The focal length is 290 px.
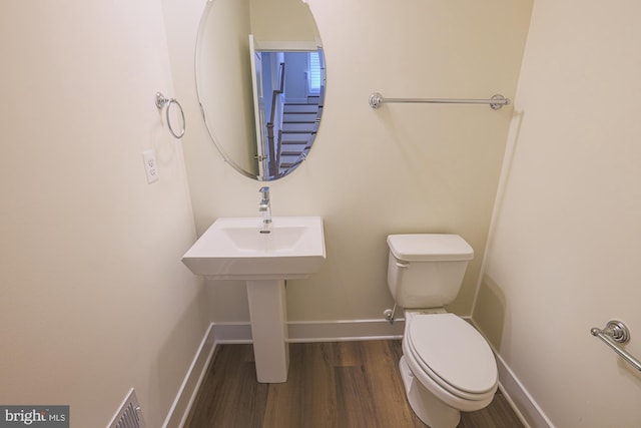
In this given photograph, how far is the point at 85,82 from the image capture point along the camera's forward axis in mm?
821

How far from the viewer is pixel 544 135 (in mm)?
1218

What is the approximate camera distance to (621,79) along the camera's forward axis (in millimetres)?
912

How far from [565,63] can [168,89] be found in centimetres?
161

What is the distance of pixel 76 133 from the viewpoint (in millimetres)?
790

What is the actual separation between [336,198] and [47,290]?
112cm

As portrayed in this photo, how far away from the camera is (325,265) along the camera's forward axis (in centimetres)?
165

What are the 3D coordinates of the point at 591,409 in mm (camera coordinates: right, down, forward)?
(957, 690, 1023)

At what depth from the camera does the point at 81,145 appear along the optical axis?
805 mm

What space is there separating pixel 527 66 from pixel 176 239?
1.77 meters

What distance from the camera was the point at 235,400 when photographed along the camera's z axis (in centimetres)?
145

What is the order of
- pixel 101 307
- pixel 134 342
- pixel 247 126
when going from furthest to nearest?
pixel 247 126
pixel 134 342
pixel 101 307

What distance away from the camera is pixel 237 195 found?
150cm

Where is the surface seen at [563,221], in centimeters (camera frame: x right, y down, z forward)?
(94, 3, 113)

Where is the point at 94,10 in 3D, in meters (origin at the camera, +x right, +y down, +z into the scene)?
(-0.67, -0.60, 0.86)

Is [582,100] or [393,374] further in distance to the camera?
[393,374]

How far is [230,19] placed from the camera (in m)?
1.30

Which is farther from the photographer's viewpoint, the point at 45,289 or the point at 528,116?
the point at 528,116

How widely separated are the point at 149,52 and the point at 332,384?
1.75 m

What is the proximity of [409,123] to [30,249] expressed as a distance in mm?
1406

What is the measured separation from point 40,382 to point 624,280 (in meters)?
1.63

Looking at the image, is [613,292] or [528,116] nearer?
[613,292]

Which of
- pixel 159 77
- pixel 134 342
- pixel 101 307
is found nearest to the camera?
pixel 101 307
